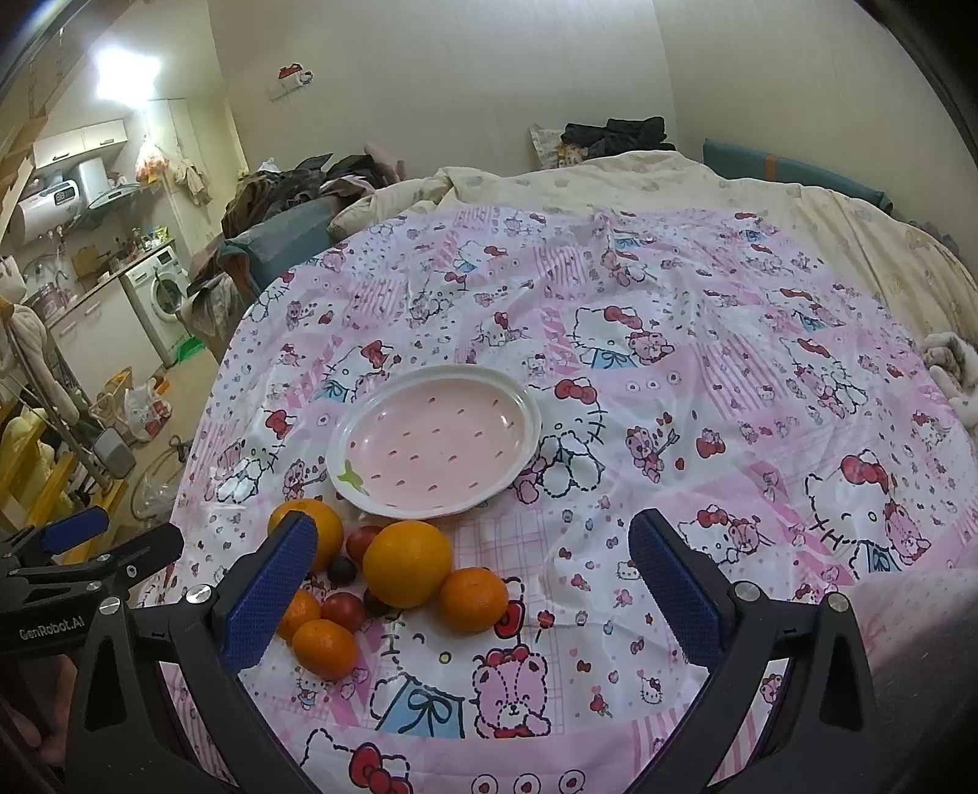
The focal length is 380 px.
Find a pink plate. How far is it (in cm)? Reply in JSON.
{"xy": [439, 439], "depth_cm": 36.4}
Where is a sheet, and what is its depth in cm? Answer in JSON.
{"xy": [708, 376], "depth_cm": 32.6}
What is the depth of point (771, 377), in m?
0.297
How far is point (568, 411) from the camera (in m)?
0.334
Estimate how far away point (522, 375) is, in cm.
40.0
